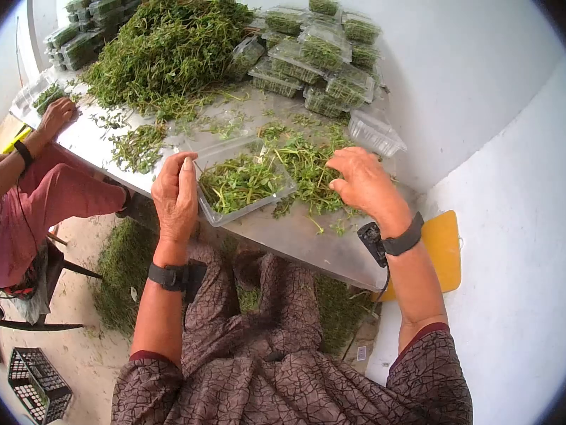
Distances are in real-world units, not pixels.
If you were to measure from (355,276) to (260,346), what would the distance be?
0.687 feet

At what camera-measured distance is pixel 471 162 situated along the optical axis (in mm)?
692

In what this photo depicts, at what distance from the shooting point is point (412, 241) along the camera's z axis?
247 mm

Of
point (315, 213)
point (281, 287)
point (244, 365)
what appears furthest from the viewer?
point (281, 287)

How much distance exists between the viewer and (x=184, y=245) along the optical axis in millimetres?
266

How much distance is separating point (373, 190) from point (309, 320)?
1.056 feet

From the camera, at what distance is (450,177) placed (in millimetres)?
841

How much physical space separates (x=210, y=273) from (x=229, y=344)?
0.164m

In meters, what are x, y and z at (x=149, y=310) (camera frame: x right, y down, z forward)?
(-0.175, 0.129, 0.225)

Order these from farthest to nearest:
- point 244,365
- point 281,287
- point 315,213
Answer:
point 281,287 > point 315,213 > point 244,365

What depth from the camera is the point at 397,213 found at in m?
0.248

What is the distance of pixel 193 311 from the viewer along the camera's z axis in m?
0.408

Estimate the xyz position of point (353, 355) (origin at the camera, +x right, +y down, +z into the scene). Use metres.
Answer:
(0.366, 0.727, 0.898)

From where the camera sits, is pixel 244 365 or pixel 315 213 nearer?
pixel 244 365

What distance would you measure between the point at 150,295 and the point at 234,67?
1.626ft

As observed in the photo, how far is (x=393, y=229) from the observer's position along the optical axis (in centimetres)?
24.9

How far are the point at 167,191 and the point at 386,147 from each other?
44.1 centimetres

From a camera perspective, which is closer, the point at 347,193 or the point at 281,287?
the point at 347,193

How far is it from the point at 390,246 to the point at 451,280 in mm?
665

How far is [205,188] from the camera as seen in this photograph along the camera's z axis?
0.285m

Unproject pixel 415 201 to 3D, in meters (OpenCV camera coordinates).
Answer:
(0.731, -0.062, 1.044)

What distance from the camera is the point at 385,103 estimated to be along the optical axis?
61.9 cm
